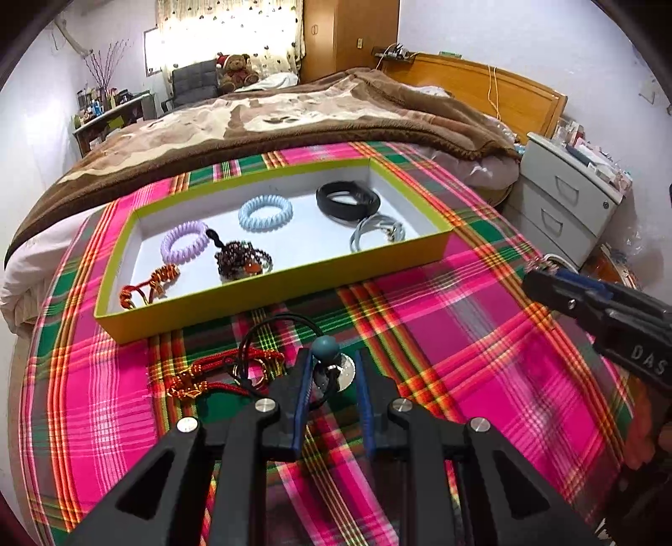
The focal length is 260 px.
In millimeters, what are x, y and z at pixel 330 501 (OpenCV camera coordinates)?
(-1, 106, 97)

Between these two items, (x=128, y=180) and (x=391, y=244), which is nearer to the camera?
(x=391, y=244)

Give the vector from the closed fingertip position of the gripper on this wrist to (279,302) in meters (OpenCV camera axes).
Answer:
(-0.036, -0.026, 0.044)

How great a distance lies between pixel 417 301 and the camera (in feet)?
0.594

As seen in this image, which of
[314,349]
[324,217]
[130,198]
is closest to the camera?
[314,349]

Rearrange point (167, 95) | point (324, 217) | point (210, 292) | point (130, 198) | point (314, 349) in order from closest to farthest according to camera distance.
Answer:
point (314, 349) → point (210, 292) → point (324, 217) → point (130, 198) → point (167, 95)

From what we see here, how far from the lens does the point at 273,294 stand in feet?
0.542

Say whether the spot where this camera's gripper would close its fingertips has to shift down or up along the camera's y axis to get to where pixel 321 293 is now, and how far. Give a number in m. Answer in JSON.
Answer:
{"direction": "up", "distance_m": 0.031}

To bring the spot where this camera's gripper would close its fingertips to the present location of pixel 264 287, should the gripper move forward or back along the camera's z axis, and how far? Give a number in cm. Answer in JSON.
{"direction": "forward", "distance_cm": 2.6}

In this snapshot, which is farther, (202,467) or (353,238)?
(353,238)

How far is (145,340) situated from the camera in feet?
0.489

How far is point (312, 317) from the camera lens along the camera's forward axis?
17.0 cm

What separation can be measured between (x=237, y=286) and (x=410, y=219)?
0.174 m

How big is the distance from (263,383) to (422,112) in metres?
1.067

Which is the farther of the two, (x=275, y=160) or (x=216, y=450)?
(x=275, y=160)

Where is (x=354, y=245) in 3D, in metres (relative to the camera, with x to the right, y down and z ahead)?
(0.019, -0.036, 0.213)

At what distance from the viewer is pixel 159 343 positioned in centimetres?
14.9

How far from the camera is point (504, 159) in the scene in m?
0.615

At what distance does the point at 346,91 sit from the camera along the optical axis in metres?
1.222

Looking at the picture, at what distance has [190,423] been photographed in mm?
62

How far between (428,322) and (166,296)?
19.7cm

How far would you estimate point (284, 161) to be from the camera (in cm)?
32.9

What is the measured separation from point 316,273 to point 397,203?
0.461 ft

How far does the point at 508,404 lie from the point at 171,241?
1.009ft

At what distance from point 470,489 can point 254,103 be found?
1.516 m

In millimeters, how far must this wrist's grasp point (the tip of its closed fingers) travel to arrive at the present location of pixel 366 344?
35

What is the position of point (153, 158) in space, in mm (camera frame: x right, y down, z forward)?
(-495, -362, 518)
